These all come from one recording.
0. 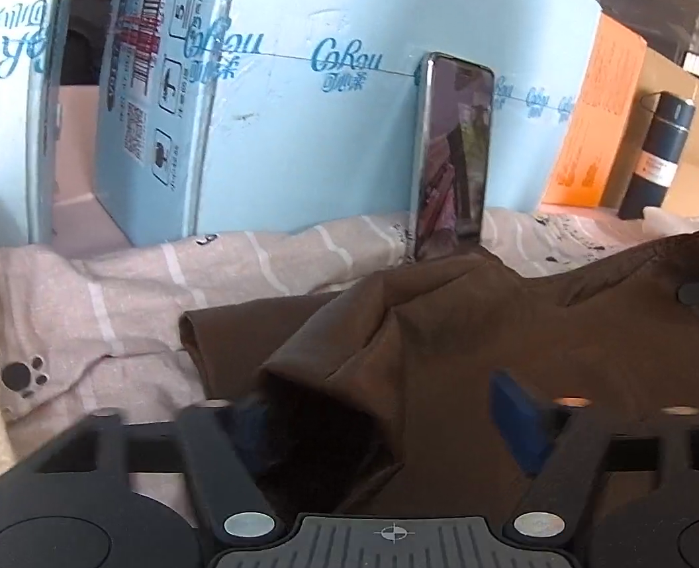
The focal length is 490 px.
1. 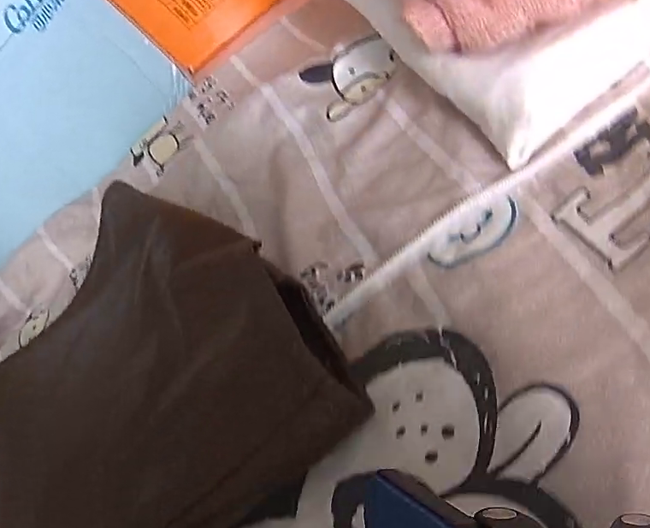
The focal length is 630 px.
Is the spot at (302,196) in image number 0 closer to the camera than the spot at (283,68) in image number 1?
yes
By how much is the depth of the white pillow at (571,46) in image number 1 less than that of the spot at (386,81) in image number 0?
7.2 cm
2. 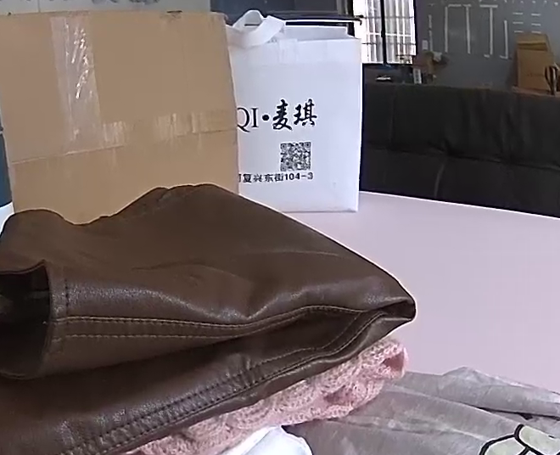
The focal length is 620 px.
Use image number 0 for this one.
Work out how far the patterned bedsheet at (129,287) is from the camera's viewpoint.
20.7 cm
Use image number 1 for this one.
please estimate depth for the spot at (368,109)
30.5 cm
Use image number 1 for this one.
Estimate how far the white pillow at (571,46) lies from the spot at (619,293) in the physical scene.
9.4 cm
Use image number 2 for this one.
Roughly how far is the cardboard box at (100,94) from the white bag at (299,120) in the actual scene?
32.8 cm
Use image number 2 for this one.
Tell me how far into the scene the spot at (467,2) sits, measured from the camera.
621.3 cm
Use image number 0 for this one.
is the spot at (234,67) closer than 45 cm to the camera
yes
